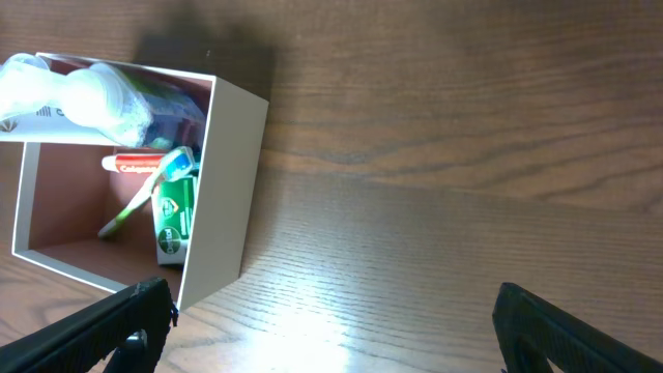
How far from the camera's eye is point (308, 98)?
0.327 meters

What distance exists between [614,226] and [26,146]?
1.669 ft

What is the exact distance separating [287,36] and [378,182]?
17.0 centimetres

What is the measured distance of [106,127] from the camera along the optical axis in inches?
9.99

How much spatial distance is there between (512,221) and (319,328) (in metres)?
0.203

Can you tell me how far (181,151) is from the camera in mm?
307

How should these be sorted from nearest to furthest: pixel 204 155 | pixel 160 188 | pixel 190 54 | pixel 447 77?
1. pixel 204 155
2. pixel 447 77
3. pixel 160 188
4. pixel 190 54

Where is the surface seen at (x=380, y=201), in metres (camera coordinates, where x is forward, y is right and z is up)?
(0.311, 0.048, -0.015)

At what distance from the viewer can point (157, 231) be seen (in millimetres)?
340

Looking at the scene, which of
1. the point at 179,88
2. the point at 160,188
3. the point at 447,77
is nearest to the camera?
the point at 447,77

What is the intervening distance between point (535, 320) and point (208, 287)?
278 mm

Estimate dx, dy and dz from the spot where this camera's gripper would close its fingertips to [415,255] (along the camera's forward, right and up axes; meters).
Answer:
(0.209, 0.079, -0.029)

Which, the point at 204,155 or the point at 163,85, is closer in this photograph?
the point at 204,155

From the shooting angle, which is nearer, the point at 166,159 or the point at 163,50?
the point at 166,159

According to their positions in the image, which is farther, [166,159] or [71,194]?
[71,194]

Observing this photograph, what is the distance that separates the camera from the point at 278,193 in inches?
13.30

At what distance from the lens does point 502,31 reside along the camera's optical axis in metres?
0.280

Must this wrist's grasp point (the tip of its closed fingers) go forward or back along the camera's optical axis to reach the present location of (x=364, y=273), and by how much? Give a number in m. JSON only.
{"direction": "forward", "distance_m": 0.222}

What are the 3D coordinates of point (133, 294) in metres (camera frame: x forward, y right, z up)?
(0.083, -0.048, -0.027)

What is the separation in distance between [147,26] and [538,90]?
15.81 inches

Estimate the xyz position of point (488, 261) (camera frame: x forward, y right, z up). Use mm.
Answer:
(288, 138, -66)

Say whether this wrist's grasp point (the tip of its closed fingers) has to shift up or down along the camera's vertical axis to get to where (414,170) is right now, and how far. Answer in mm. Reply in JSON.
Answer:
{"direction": "up", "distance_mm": 48}

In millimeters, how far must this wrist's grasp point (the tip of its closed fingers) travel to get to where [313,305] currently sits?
251

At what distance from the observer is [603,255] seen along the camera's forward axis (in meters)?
0.265

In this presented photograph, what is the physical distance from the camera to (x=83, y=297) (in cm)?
41.0

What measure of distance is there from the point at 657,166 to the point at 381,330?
258 mm

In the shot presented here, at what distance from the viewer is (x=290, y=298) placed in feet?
1.106
